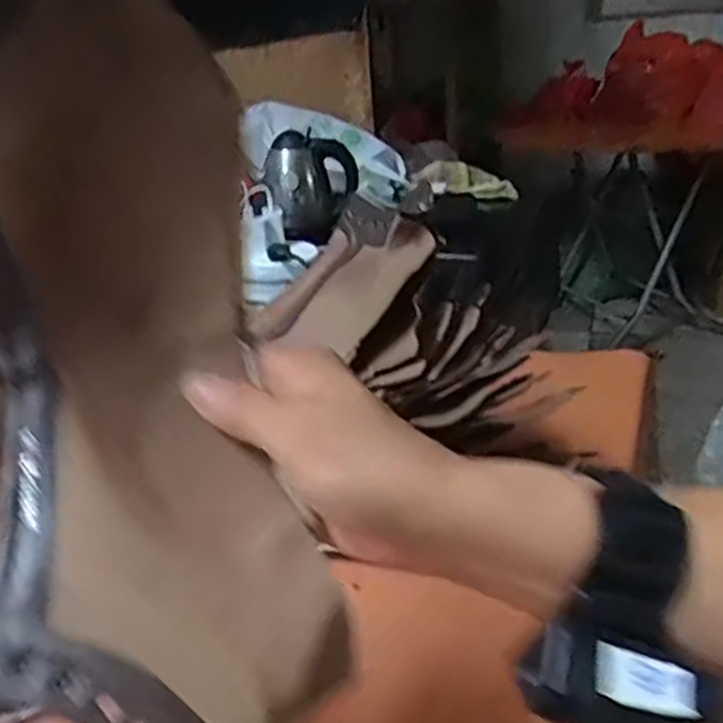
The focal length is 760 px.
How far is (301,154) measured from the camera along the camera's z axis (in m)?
1.244

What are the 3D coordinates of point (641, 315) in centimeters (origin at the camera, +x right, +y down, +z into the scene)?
(74.8, -11.6, 204.4)

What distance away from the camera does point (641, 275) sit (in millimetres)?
1922

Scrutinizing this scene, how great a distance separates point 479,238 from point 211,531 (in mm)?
1086

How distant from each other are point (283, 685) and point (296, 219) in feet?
3.600

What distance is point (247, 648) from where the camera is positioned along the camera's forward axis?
268 millimetres

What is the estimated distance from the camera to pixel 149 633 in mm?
262

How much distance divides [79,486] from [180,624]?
0.209ft

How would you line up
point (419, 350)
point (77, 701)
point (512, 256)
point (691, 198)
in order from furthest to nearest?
1. point (691, 198)
2. point (512, 256)
3. point (419, 350)
4. point (77, 701)

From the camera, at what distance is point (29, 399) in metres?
0.281

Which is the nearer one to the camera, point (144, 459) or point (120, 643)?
point (120, 643)

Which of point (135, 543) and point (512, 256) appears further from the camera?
point (512, 256)

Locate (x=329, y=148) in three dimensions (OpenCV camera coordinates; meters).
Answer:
(-0.052, -0.337, 1.250)

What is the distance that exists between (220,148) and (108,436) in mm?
115

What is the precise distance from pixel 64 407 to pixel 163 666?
10.3 cm

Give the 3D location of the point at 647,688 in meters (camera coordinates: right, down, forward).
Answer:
(0.098, 0.113, 0.251)

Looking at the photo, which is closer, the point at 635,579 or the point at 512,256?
the point at 635,579

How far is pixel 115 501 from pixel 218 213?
0.377 feet

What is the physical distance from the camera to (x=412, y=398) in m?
0.438

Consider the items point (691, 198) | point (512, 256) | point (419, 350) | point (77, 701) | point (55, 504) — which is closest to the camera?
point (77, 701)

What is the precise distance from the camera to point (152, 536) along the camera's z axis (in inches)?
10.97

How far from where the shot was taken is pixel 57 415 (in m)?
0.283

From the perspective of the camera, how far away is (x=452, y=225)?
1.288 metres
